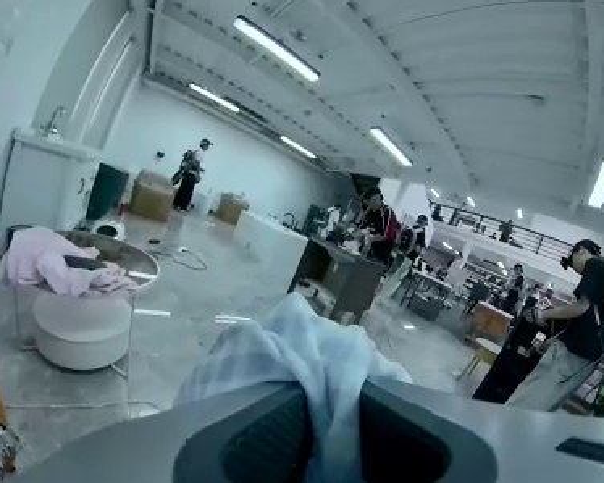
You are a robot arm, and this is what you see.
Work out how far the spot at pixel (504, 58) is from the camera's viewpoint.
142.7 cm

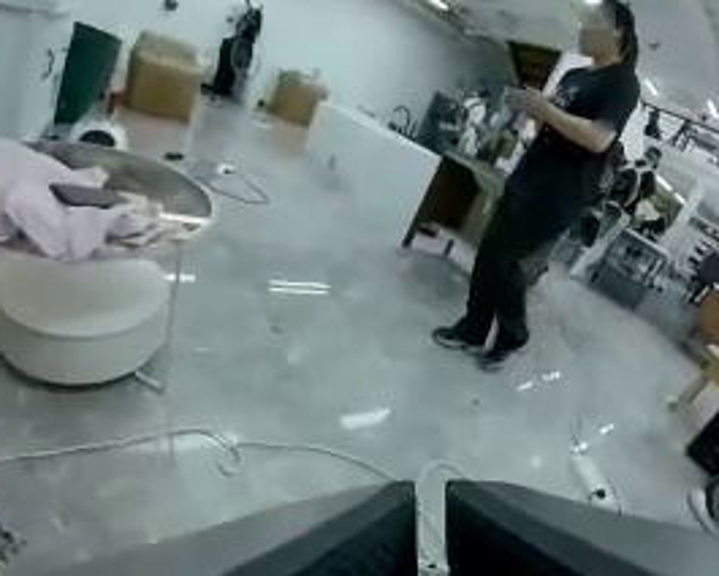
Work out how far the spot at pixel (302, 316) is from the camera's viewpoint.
154.1 cm

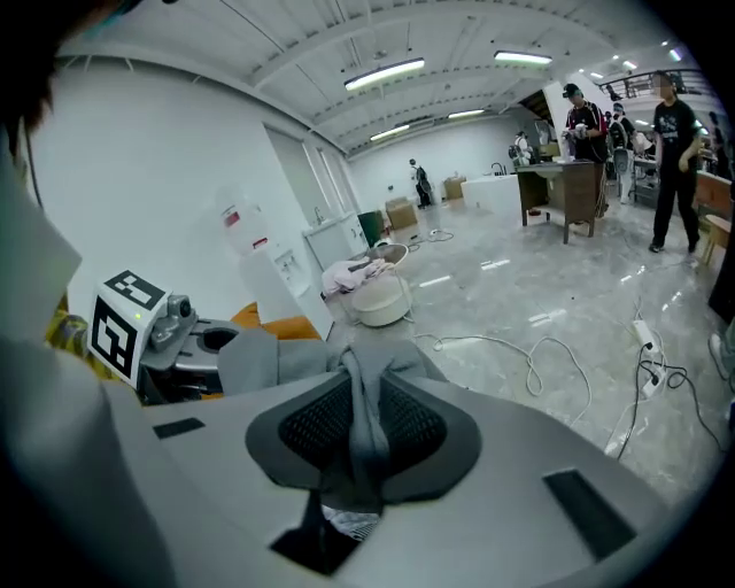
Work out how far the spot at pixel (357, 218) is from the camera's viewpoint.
255.6 cm

